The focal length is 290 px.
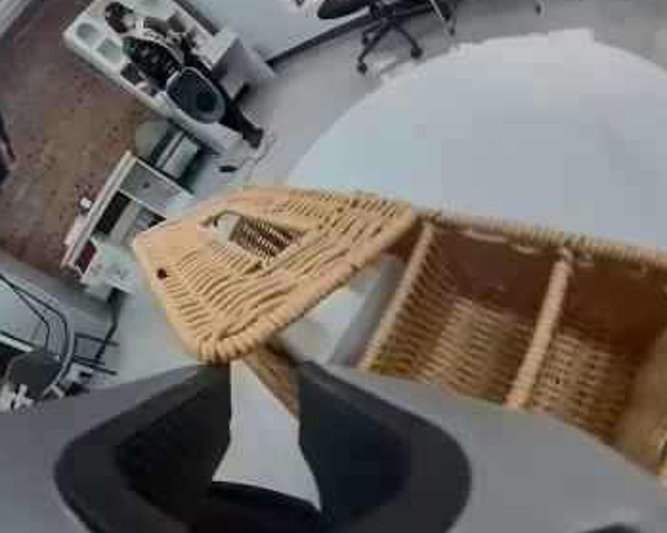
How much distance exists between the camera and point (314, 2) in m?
1.919

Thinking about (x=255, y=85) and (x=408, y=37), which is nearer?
(x=408, y=37)

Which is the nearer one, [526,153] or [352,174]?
[526,153]

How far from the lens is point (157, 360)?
1705mm

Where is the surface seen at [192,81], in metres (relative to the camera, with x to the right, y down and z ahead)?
(-0.972, -1.339, 1.633)

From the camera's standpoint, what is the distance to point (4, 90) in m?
1.262

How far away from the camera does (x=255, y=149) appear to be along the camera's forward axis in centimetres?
212.1

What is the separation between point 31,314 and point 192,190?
199.7 cm

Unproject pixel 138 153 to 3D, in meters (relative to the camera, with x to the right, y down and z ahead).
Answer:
(-2.006, -1.161, 2.393)

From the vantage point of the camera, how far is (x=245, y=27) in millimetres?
2393

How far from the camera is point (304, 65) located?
2.292 m

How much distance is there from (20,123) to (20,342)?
216.4cm

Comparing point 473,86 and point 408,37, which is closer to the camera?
point 473,86

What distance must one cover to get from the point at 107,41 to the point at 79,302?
2630 millimetres

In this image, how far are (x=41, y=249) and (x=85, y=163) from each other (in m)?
1.057

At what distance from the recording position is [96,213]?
1973 millimetres

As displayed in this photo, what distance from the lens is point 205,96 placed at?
5.743ft
